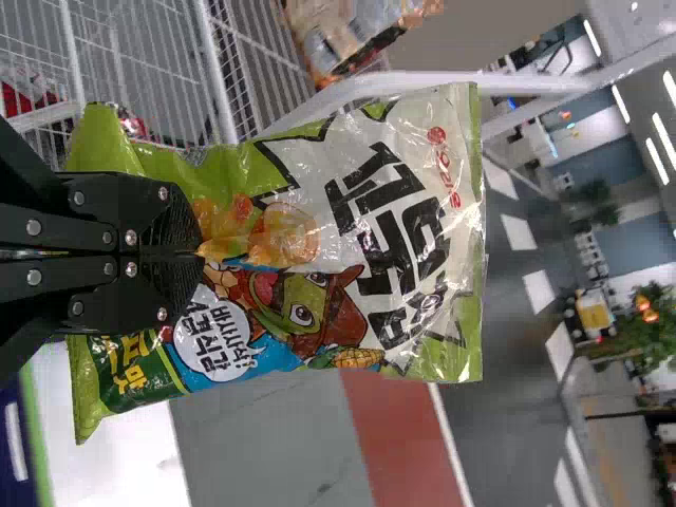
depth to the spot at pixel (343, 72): 60.3 centimeters
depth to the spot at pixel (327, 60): 58.5 centimeters
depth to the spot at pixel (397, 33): 56.9 centimeters
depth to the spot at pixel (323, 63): 58.6 centimeters
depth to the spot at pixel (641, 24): 44.3 centimeters
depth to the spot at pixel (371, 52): 59.0 centimeters
